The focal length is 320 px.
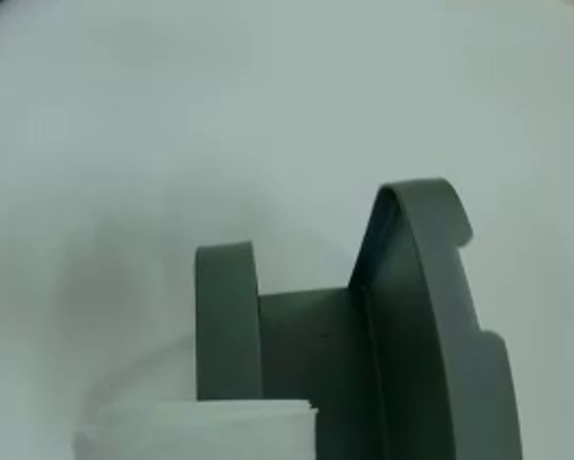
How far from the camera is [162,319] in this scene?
19.6 centimetres

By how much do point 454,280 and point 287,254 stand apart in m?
0.13

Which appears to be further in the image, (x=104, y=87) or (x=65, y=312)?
(x=104, y=87)

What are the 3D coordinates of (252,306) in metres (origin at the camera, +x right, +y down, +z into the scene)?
(-0.012, 0.027, 0.116)

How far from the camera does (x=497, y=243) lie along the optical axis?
21.3 cm

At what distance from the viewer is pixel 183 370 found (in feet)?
0.58

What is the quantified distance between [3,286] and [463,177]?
387 mm

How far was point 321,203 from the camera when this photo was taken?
9.37 inches

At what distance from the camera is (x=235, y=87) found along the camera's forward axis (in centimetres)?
33.0

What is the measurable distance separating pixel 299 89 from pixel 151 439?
0.32 metres

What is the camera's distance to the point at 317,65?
0.34 metres

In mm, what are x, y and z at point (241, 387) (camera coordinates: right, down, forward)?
(-14, 53, 100)

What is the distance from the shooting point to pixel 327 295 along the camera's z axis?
0.18 m

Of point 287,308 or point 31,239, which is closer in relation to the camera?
point 287,308

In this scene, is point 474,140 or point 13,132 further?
point 13,132

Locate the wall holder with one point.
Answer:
(394, 385)

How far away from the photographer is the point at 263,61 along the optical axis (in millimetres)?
354

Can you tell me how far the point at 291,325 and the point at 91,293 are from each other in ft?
0.50
